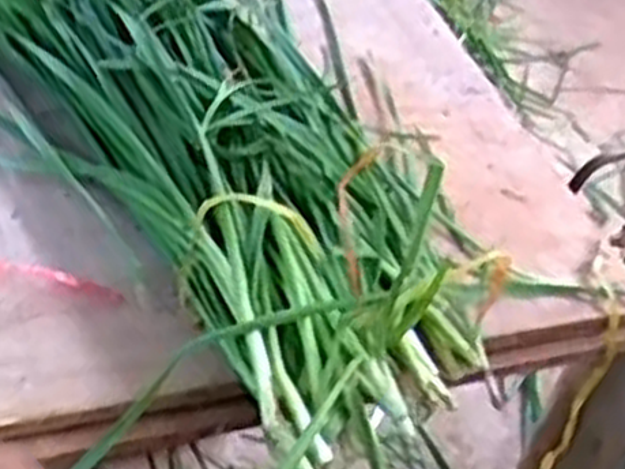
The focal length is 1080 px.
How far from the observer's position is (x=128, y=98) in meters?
0.556

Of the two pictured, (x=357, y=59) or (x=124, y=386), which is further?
(x=357, y=59)

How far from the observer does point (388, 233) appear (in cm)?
51.9

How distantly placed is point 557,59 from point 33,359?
3.520 feet

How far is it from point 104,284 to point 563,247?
0.244 meters

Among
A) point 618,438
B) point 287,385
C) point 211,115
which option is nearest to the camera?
point 287,385

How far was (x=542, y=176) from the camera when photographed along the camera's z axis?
2.058 ft

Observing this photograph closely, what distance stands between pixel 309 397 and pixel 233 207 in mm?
93

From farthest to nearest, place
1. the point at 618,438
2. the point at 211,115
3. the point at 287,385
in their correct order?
the point at 618,438 > the point at 211,115 > the point at 287,385

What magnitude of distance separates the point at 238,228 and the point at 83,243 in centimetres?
9.3

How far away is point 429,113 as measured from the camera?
639 mm

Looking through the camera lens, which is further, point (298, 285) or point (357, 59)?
point (357, 59)

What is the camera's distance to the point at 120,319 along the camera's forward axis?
1.621 feet

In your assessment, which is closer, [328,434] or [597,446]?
[328,434]

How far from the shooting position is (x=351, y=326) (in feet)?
1.522

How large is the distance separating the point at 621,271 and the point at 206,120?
226mm

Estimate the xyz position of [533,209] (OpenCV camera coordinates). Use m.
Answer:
(0.119, -0.014, 0.605)

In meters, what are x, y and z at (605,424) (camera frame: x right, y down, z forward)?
(0.203, 0.133, 0.787)

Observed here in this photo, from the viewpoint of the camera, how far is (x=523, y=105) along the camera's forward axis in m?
1.343

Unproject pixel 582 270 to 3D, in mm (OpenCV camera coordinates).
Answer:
(137, 19, 576)

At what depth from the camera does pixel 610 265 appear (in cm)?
57.4

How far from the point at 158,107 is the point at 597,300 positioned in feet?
0.789

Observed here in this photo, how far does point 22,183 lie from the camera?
0.544 meters
